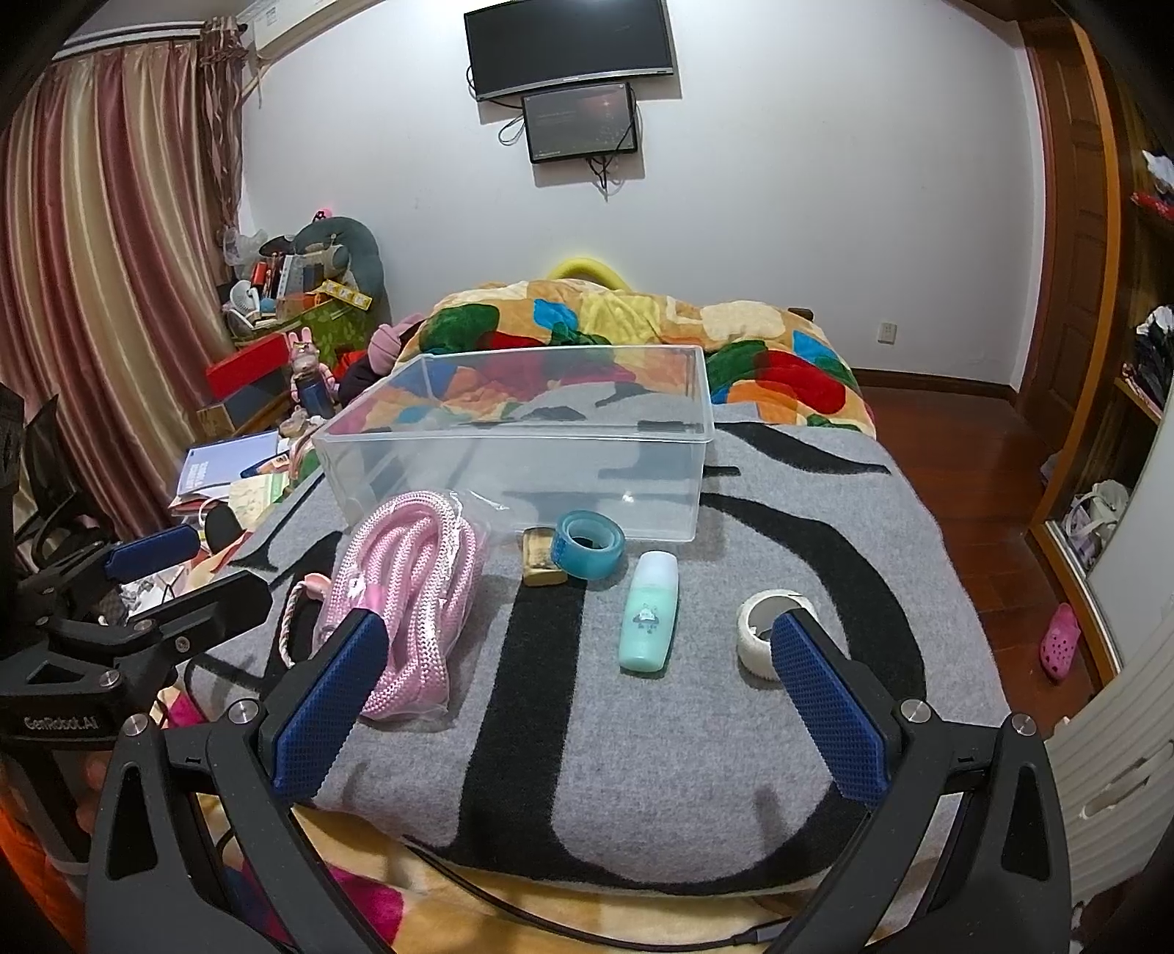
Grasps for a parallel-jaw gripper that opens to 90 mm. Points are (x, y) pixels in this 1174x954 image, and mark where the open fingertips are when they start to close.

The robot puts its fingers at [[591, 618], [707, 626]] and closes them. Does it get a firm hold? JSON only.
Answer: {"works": true}

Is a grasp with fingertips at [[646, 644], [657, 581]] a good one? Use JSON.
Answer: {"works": false, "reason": "too_narrow"}

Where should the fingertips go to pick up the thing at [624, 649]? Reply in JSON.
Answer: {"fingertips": [[605, 609], [697, 618]]}

